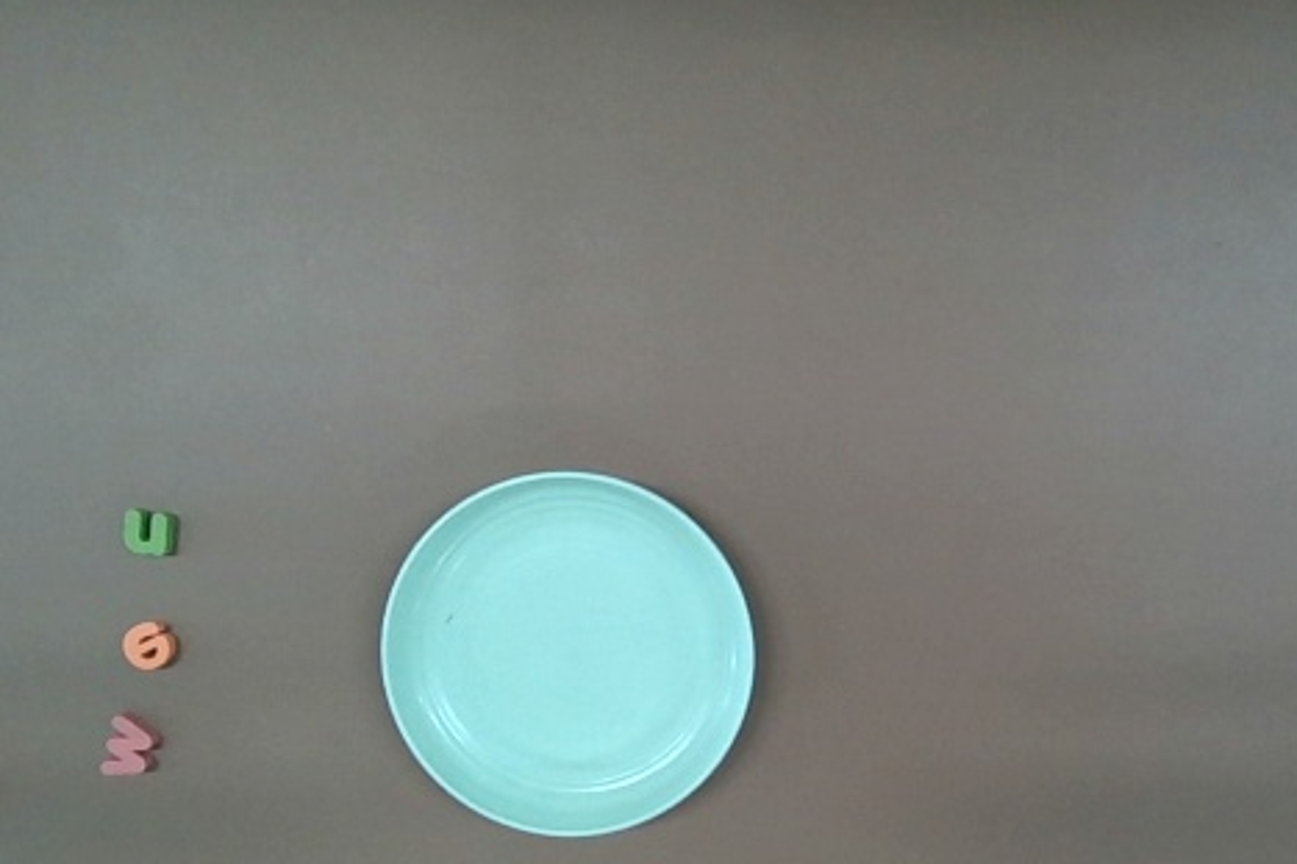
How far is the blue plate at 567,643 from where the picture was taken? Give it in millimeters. 593mm from the camera.
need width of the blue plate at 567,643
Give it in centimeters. 20.0cm
